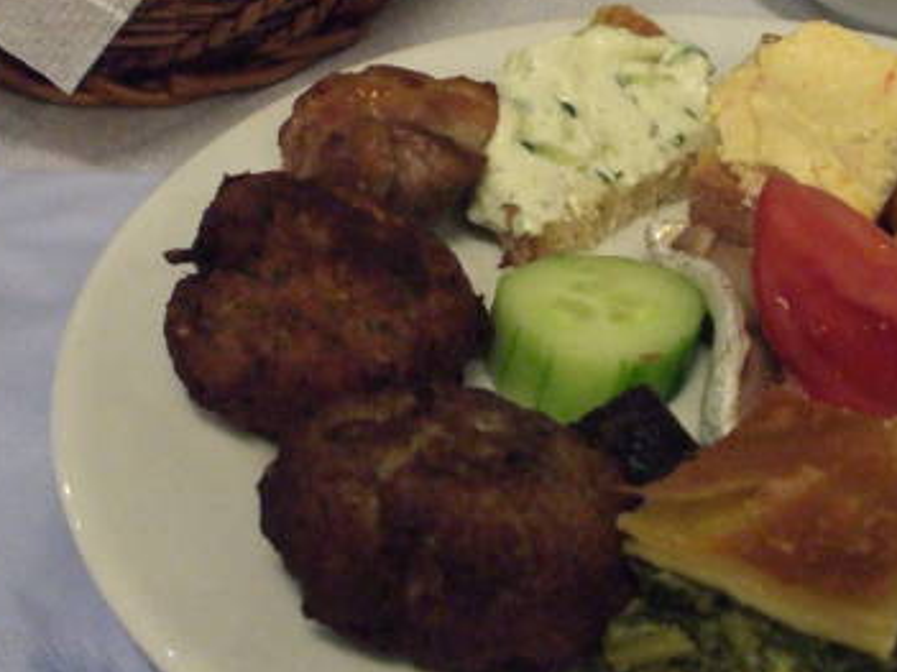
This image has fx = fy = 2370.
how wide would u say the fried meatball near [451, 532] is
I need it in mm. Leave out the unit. 63
